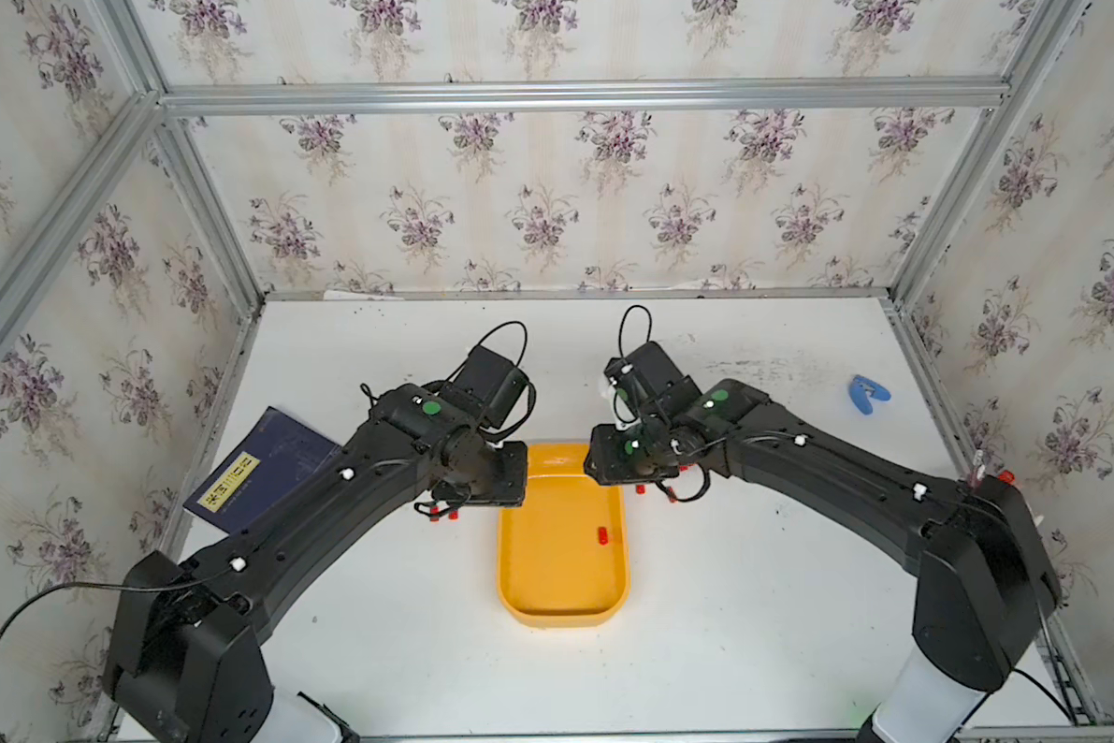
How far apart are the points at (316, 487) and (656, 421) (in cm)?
34.7
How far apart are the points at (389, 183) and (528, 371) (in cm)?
37.5
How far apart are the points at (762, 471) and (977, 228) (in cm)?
75.6
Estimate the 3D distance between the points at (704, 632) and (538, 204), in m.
0.70
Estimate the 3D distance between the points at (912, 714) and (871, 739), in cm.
8.7
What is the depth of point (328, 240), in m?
1.17
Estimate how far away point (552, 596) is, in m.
0.88
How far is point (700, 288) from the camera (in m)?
1.27
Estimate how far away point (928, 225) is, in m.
1.16
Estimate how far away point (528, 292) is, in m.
1.26
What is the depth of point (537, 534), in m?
0.94
